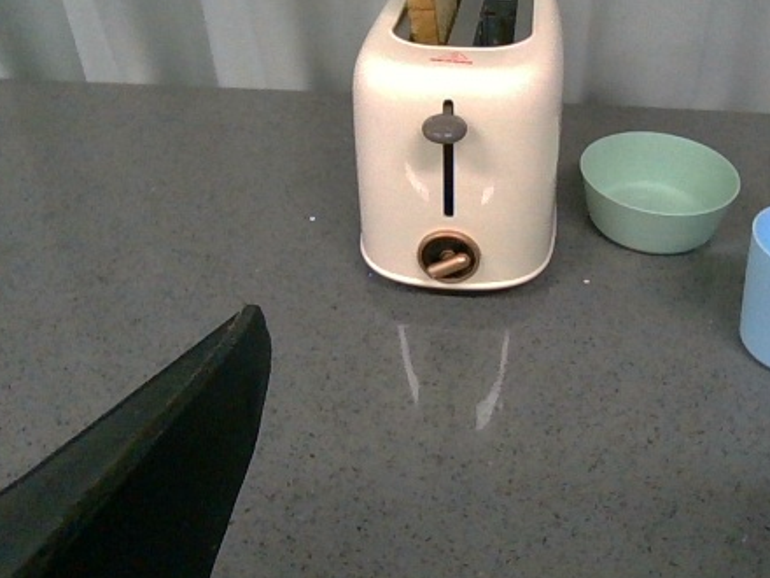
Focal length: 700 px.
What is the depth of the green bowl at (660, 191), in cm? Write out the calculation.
Actual span ≈ 11.5 cm
Edge pixels: (587, 192), (737, 192)
Apparent span = 737 − 587 = 150 px
Distance from the camera = focal length × actual span / apparent span = 700 × 11.5 / 150 = 53.7 cm
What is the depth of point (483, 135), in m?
0.396
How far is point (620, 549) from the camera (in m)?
0.322
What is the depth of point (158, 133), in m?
0.680
